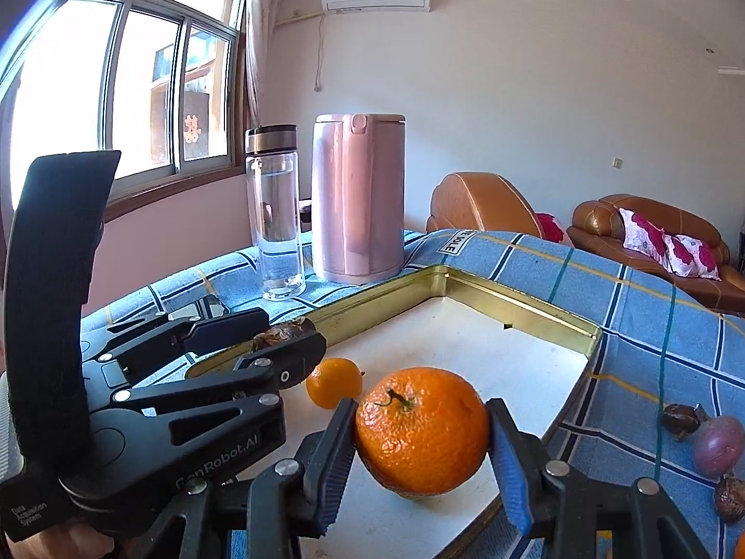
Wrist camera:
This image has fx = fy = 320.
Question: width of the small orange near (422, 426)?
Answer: 4.3cm

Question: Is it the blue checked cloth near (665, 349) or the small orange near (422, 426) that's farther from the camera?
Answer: the blue checked cloth

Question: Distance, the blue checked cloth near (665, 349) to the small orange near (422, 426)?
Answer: 34.0cm

